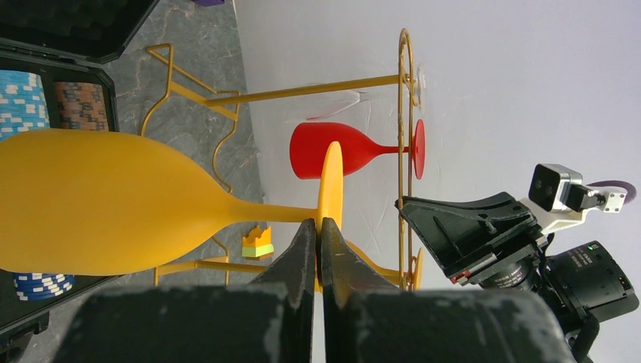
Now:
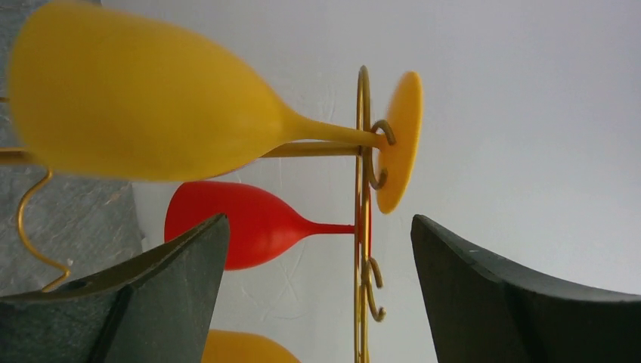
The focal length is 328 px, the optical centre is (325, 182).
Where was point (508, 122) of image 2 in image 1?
[591, 84]
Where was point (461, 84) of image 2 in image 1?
[536, 50]
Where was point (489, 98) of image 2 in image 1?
[568, 61]
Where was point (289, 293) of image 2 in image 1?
[373, 242]
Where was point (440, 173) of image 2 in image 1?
[514, 138]
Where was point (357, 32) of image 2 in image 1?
[431, 13]
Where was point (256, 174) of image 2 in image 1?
hidden
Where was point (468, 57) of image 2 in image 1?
[544, 22]
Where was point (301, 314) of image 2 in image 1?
[383, 261]
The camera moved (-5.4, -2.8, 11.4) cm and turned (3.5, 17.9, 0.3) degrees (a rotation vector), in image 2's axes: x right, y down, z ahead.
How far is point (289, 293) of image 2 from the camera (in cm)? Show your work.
Match in image 1: (373, 242)
Lens distortion: small
Without the rotation = (373, 242) rotated by (-3.5, -17.9, -0.3) degrees = (270, 263)
Shift in y = 263 - 293 = -30 px
Pixels from centre = 263 - 182 = 81 px
Depth = (focal length × move down - pixels from centre × move ahead) / shift = (328 × (-2.8) - 81 × 11.4) / (-30) = (-918.4 - 923.4) / (-30) = -1841.8 / (-30) = 61.4 cm
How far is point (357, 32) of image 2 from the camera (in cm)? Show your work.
Match in image 1: (431, 13)
Lens distortion: small
Without the rotation = (431, 13) rotated by (-3.5, -17.9, -0.3) degrees = (323, 45)
Shift in x = 323 - 357 = -34 px
Pixels from centre = 323 - 325 = -2 px
Depth = (focal length × move right - pixels from centre × move ahead) / shift = (328 × (-5.4) - (-2) × 11.4) / (-34) = (-1771.2 - (-22.8)) / (-34) = -1748.4 / (-34) = 51.4 cm
